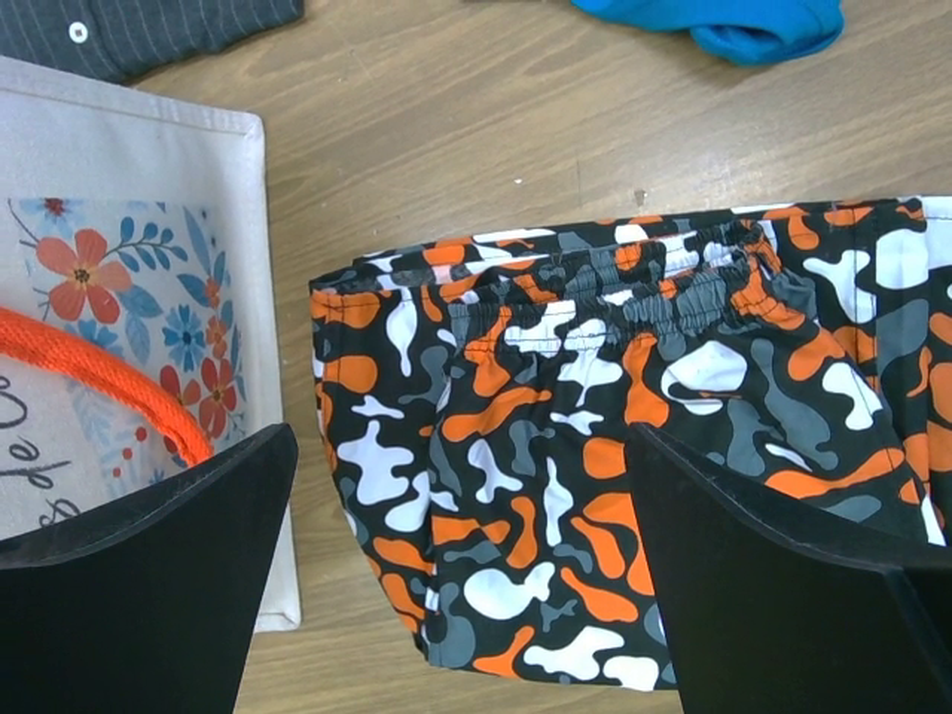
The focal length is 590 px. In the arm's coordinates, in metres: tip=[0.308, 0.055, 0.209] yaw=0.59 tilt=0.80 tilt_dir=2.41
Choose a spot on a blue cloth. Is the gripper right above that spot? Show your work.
Blue cloth: at (741, 30)
Where the gripper would land: (547, 363)
Gap right in the picture ≈ 0.091 m
Gap up in the picture ≈ 0.154 m
Picture right, in the arm's axes = (cos(yaw), sin(yaw)) = (cos(0.59), sin(0.59)) = (0.831, 0.556)
Picture up, in the arm's axes = (-sin(yaw), cos(yaw)) = (-0.556, 0.831)
Move = gap right × picture right + gap up × picture up = 0.091 × (0.831, 0.556) + 0.154 × (-0.556, 0.831) = (-0.010, 0.179) m
New position = tip + move = (0.308, 0.055) + (-0.010, 0.179) = (0.298, 0.234) m
Length of the move = √((-0.010)² + 0.179²) = 0.179 m
Lined up (within 0.02 m)? 0.179 ≥ 0.02, so no
